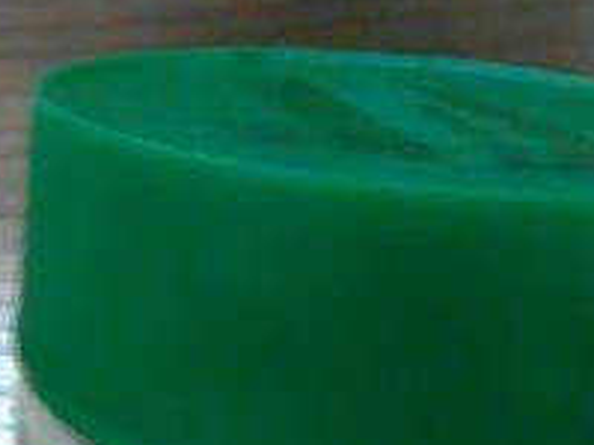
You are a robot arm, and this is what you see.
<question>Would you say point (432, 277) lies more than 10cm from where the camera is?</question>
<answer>No.</answer>
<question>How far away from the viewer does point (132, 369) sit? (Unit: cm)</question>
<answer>About 7.4cm.</answer>
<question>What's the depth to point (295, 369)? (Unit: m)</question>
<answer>Maybe 0.069m.</answer>
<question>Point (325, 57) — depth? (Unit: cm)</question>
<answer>The camera is 11.2cm from point (325, 57).</answer>
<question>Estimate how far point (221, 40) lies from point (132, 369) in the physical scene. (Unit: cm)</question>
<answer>Just about 5.6cm.</answer>
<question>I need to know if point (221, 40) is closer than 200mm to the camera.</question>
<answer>Yes.</answer>
